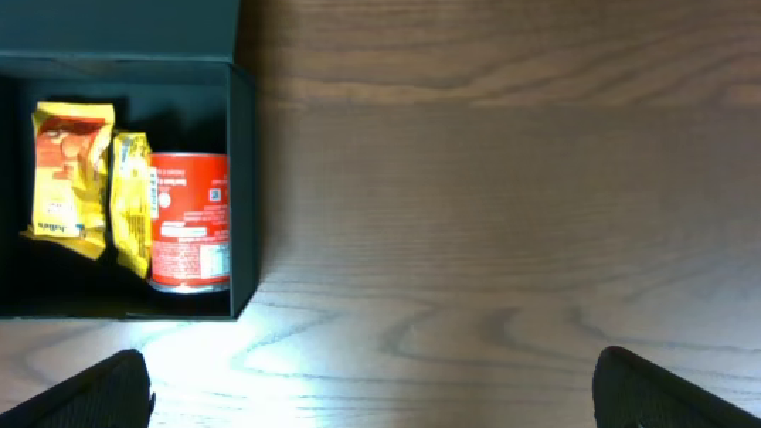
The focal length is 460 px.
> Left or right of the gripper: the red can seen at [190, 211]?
Left.
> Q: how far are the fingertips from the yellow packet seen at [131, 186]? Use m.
0.32 m.
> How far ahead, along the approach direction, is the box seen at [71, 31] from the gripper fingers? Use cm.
25 cm.
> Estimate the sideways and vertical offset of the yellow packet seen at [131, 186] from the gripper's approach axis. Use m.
0.18 m to the left and 0.05 m down.
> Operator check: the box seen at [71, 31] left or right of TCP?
Left.
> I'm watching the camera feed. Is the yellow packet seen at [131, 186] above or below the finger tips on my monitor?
Above.
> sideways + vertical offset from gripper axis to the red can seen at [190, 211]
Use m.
0.13 m to the left and 0.06 m down.
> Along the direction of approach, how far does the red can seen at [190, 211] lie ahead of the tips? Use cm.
23 cm.
